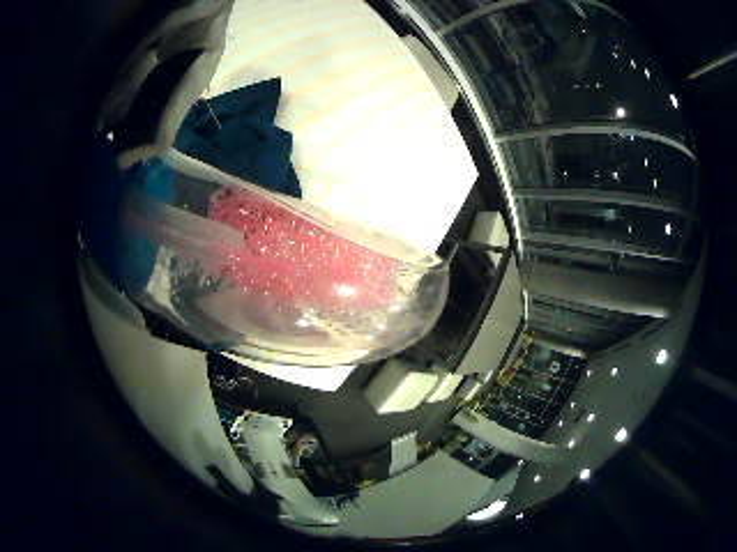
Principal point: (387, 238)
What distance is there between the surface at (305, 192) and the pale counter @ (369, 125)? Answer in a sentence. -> I'd say 21.9 cm.
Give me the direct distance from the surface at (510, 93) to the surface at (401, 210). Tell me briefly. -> About 253.6 cm.
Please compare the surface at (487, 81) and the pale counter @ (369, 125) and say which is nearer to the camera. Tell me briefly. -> Should be the pale counter @ (369, 125).
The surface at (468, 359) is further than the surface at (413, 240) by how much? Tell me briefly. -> 42.7 cm, approximately.
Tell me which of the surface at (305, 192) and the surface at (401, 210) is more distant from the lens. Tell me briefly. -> the surface at (401, 210)
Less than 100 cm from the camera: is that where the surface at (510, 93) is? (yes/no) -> No
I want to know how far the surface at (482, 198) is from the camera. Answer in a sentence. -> The surface at (482, 198) sits about 208.8 cm away.
